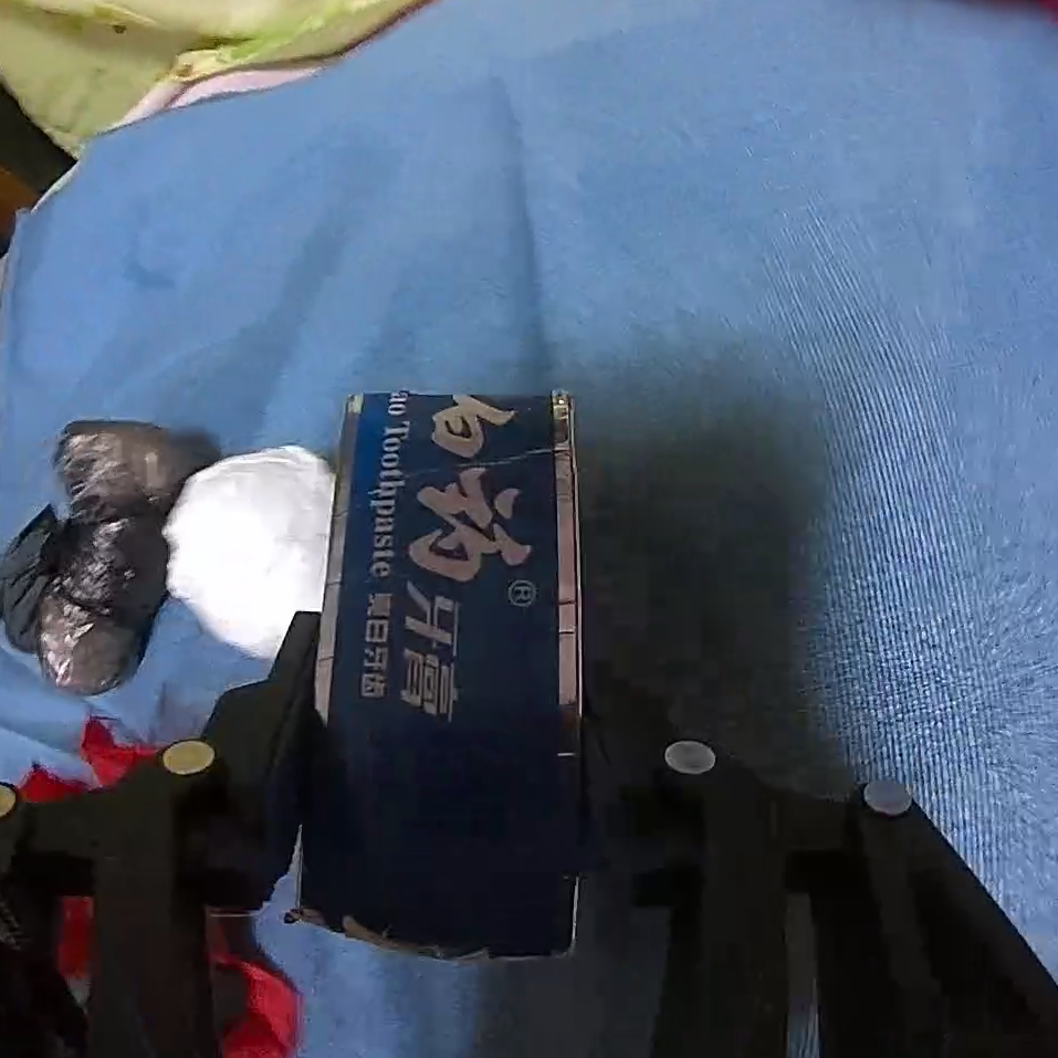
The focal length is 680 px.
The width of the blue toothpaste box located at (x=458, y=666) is 3.9 centimeters.
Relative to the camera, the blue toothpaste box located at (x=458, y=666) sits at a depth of 9.3 centimeters.
